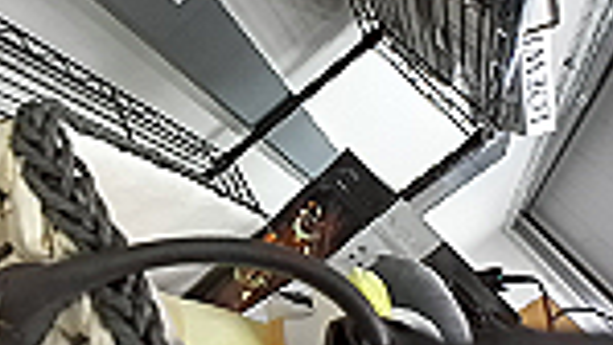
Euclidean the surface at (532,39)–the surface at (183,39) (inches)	19.7
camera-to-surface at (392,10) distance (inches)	24.6
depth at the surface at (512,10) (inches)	14.4
